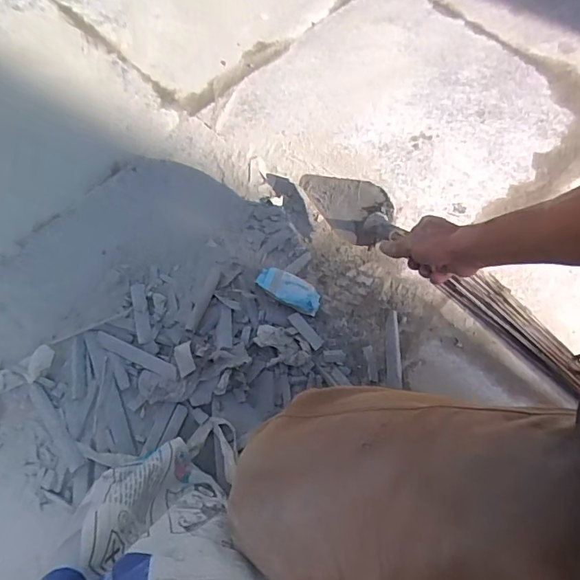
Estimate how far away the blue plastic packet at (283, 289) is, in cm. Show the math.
Edge pixels: (259, 273), (320, 304)
True span ≈ 11.3 cm
Span in the image = √((320 − 259)² + (304 − 273)²) = 68 px
Focal length ≈ 480 px
Depth = focal length × true span / span in the image = 480 × 11.3 / 68 = 79.8 cm
